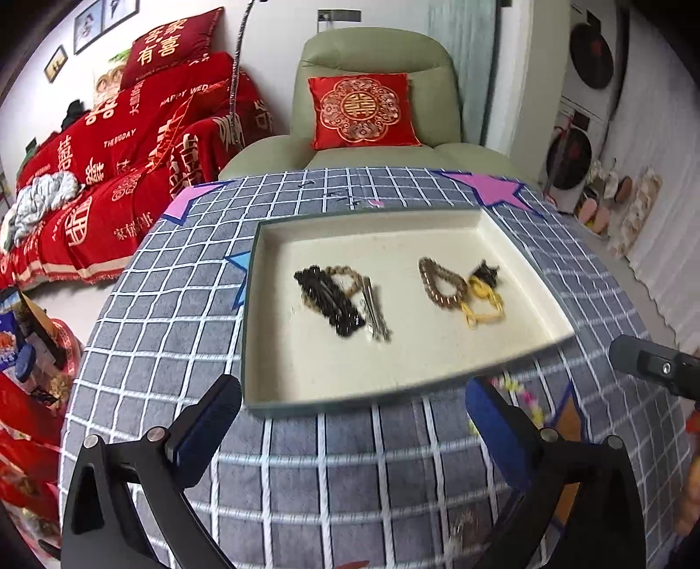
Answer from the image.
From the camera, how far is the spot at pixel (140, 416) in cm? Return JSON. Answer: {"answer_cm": 16.5}
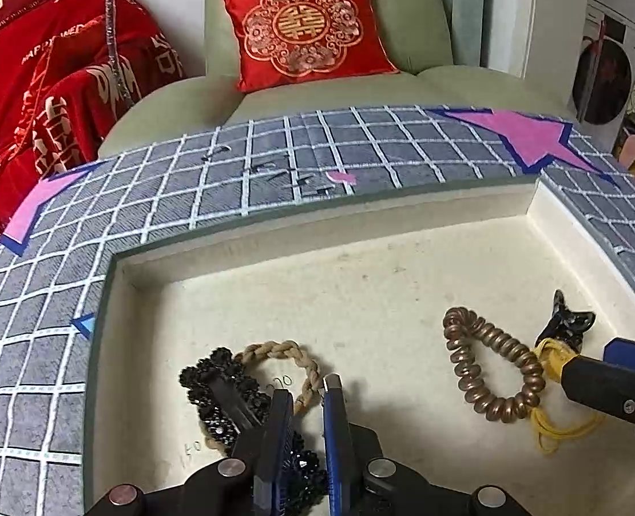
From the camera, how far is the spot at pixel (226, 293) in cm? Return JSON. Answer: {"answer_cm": 19.7}
